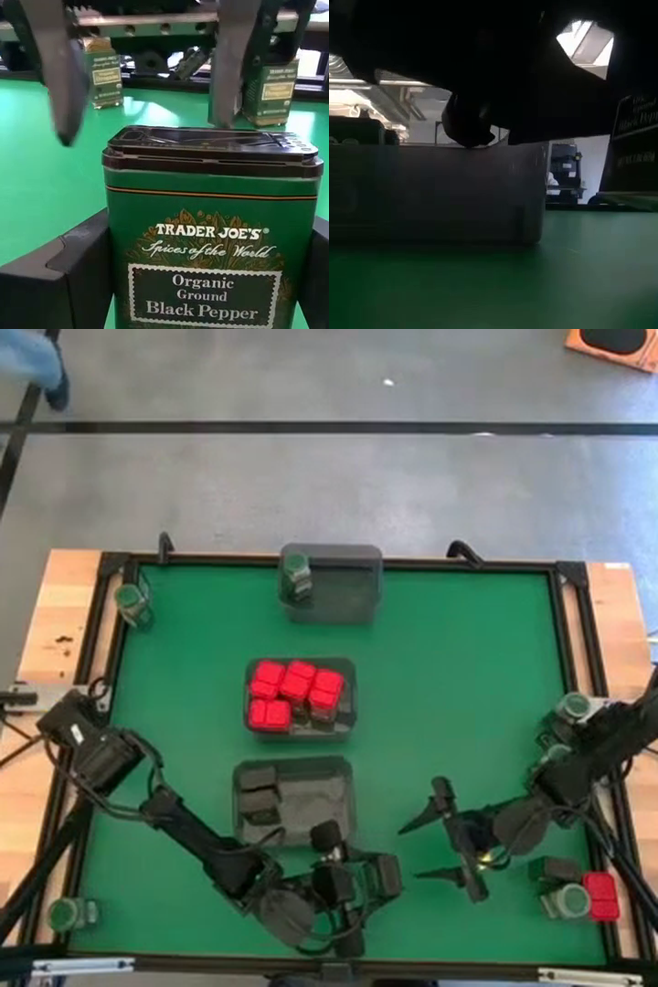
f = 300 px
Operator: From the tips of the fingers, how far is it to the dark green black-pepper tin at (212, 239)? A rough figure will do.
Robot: About 34 millimeters
